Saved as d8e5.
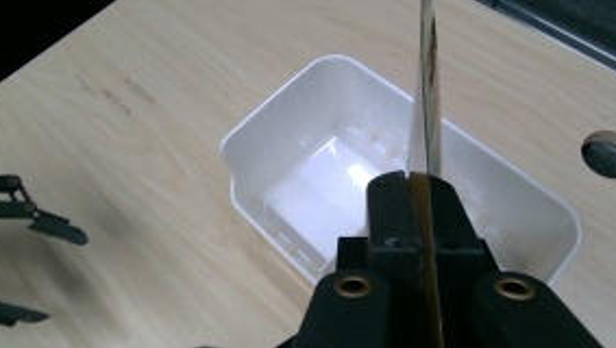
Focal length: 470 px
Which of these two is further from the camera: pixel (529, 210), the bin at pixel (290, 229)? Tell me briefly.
I think the bin at pixel (290, 229).

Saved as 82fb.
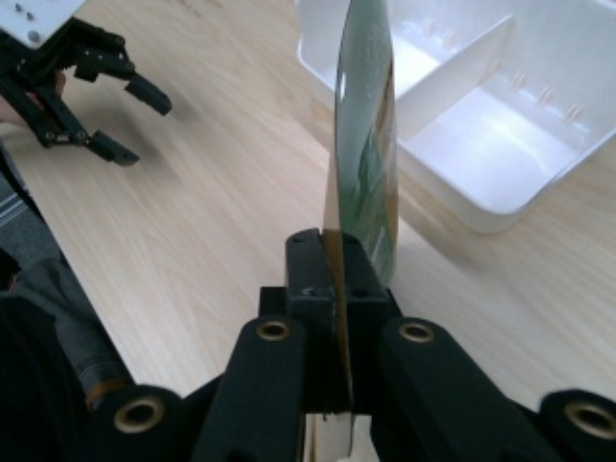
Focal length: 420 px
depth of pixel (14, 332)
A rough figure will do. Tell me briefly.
Its depth is about 39 cm.

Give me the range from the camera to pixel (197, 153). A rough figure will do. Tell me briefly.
About 39 cm from the camera.

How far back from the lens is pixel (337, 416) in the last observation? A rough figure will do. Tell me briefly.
Roughly 8 cm.

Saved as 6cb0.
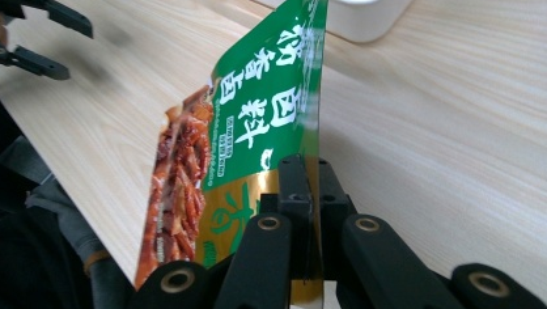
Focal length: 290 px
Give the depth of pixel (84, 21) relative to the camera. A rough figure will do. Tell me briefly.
Roughly 29 cm from the viewpoint.

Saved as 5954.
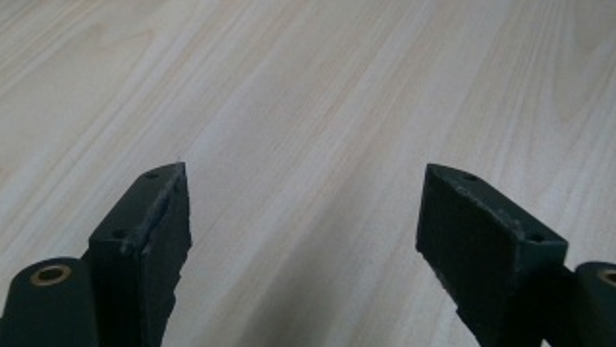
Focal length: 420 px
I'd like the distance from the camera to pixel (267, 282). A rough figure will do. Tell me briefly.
Maybe 14 cm.

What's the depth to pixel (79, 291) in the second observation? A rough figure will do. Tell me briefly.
I'd say 44 cm.

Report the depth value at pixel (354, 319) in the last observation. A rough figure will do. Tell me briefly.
It's about 14 cm away.

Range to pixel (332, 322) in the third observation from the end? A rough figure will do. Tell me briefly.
I'd estimate 8 cm.

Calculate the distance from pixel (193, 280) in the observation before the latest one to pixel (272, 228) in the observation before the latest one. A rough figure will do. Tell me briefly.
Straight line: 2 cm.

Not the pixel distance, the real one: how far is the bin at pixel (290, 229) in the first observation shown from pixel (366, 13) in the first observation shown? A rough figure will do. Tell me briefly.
I'd say 26 cm.

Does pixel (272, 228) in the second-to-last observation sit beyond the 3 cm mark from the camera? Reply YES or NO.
YES

